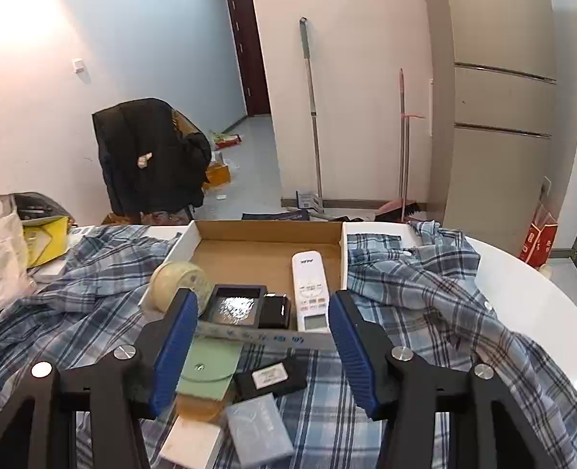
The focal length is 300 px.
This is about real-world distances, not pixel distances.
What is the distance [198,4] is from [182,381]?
3915 millimetres

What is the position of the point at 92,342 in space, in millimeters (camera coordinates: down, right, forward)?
(153, -262, 321)

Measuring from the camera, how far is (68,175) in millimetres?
1538

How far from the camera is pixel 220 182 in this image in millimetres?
2412

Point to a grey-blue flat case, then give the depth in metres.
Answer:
(259, 430), 0.219 metres

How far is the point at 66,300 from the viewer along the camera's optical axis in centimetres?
34.0

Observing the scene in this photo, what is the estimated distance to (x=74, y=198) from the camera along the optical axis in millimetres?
1605

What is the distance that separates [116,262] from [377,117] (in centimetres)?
150.9

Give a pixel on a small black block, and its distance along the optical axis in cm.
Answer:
(277, 310), 32.2 cm

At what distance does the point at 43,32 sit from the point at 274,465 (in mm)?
2275

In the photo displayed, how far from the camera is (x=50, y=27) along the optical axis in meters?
1.08

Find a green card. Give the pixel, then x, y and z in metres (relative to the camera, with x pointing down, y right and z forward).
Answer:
(213, 362), at (0.133, -0.074, 0.277)

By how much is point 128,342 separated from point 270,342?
0.18 meters

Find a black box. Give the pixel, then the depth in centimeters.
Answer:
(271,377), 26.8 centimeters

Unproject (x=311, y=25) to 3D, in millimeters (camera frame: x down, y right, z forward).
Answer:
(-1112, 149, 1304)

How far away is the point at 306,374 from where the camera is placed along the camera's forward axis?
0.28m

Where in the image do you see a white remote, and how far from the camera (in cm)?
(310, 285), 36.4 cm

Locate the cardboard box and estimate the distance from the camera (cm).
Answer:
(269,237), 45.5 cm

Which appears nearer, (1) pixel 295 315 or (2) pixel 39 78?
(1) pixel 295 315

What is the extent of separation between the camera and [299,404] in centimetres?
25.8

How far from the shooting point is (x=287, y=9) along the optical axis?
127.4 cm

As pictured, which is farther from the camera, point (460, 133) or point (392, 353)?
point (460, 133)

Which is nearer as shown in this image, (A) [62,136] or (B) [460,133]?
(B) [460,133]
